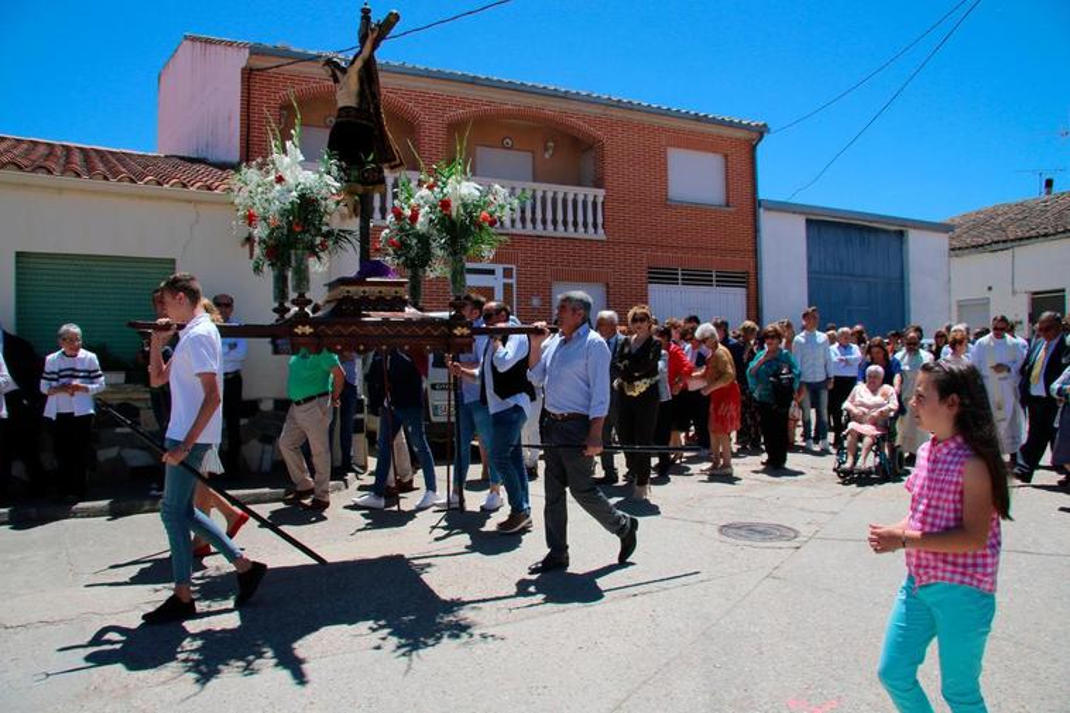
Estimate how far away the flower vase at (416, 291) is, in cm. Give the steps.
Endpoints: (416, 268), (416, 308)
Real span ≈ 32.9 cm
Span in pixels = 308 − 268 = 40 px
Focal length ≈ 810 px
Depth = focal length × real span ÷ span in pixels = 810 × 32.9 ÷ 40 = 666.2 cm
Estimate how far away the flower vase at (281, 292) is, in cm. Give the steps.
Endpoints: (280, 266), (280, 319)
Real span ≈ 38.5 cm
Span in pixels = 319 − 266 = 53 px
Depth = focal length × real span ÷ span in pixels = 810 × 38.5 ÷ 53 = 588.4 cm
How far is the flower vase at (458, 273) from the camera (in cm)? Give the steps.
Endpoints: (457, 254), (458, 296)
Real span ≈ 32.3 cm
Span in pixels = √((458 − 457)² + (296 − 254)²) = 42 px
Depth = focal length × real span ÷ span in pixels = 810 × 32.3 ÷ 42 = 622.9 cm
